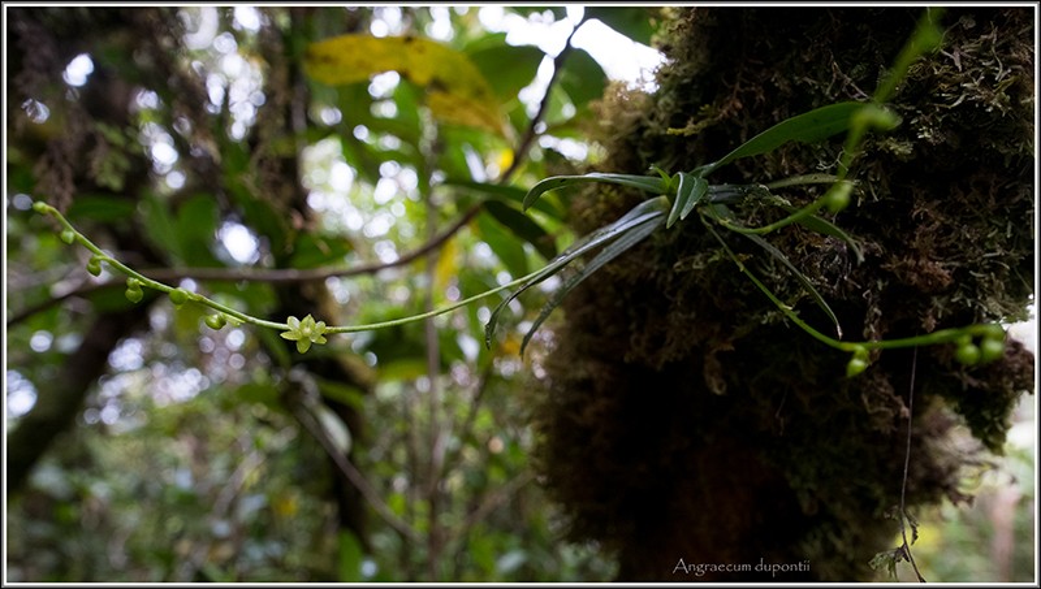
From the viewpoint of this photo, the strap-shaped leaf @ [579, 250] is 0.265 m away.
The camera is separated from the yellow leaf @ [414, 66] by 0.497 m.
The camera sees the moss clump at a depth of 0.352 m.
